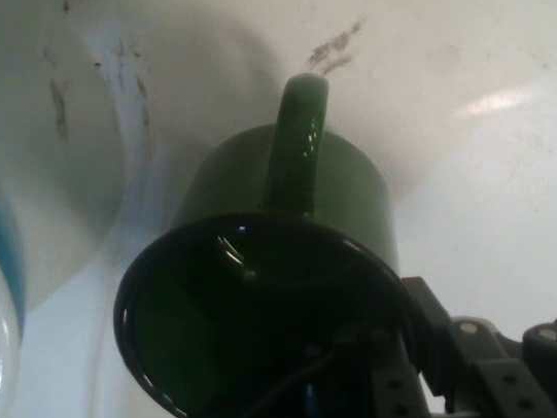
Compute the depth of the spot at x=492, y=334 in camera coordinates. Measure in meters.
0.135

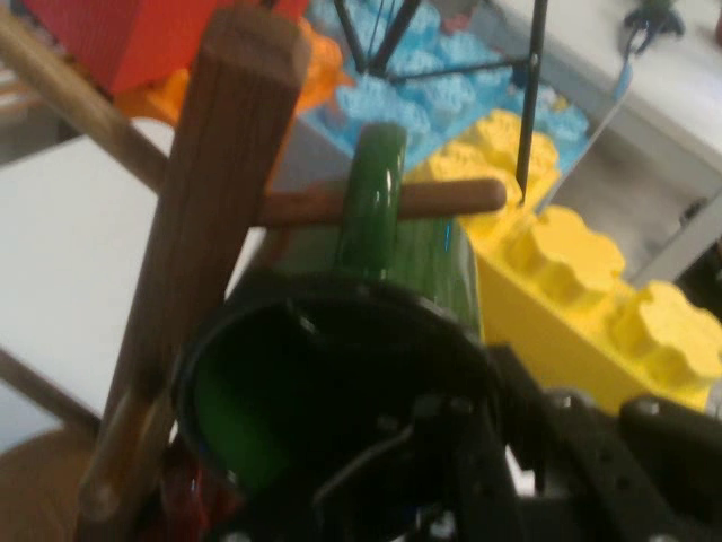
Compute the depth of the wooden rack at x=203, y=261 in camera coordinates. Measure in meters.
0.173

